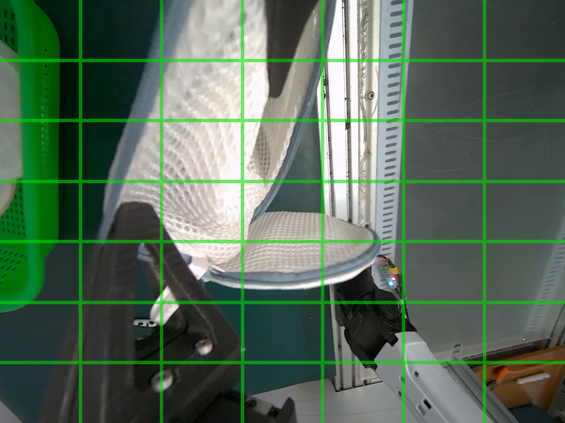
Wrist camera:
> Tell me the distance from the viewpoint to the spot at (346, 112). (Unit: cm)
36.7 centimetres.
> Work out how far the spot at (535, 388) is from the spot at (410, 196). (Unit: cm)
73.8 centimetres.
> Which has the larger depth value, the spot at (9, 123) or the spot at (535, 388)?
The spot at (535, 388).
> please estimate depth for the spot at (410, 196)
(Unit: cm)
43.2 centimetres.
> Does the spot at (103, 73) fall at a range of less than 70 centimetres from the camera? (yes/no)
Yes.
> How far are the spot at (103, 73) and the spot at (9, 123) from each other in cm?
12.3 centimetres.
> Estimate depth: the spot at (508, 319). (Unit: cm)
60.2 centimetres.
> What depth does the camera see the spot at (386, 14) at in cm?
32.2 centimetres.
